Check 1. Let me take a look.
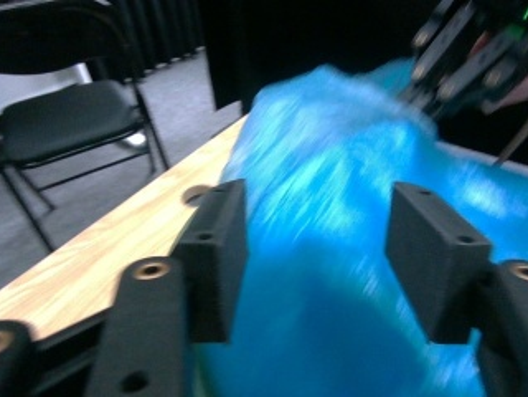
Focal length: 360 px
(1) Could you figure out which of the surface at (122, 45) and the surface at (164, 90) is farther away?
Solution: surface at (164, 90)
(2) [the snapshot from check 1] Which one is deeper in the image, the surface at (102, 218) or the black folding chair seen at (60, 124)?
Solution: black folding chair seen at (60, 124)
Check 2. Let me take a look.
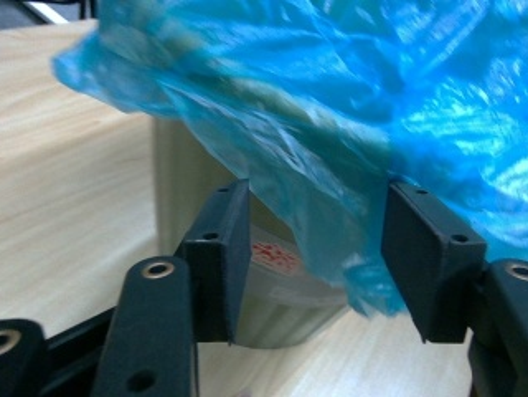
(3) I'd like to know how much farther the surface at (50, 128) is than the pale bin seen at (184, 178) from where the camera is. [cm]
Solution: 16.7
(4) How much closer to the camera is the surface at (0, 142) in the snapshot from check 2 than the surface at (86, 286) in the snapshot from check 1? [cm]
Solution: 10.5
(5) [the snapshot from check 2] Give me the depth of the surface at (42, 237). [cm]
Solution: 26.9
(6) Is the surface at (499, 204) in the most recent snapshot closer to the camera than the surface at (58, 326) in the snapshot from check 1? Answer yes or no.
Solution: Yes
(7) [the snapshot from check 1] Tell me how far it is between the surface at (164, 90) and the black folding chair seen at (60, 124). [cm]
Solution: 121.4
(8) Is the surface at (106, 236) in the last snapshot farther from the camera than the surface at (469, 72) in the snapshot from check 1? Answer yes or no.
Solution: Yes
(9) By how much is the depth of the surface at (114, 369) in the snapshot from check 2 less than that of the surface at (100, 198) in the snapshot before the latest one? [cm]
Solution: 144.5
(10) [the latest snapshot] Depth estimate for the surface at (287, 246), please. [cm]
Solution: 15.6
